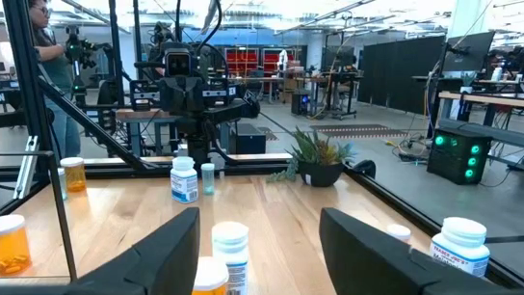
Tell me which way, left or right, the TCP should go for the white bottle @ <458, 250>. right
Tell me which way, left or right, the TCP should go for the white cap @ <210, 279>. left
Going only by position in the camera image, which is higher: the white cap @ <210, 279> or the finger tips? the finger tips
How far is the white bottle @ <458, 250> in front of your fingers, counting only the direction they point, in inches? roughly 7.7 inches
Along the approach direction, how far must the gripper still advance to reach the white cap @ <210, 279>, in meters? roughly 0.139 meters
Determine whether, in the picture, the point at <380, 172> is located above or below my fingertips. above
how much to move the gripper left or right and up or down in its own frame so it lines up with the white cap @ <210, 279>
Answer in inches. left by 1.3 inches; down by 5.4 inches
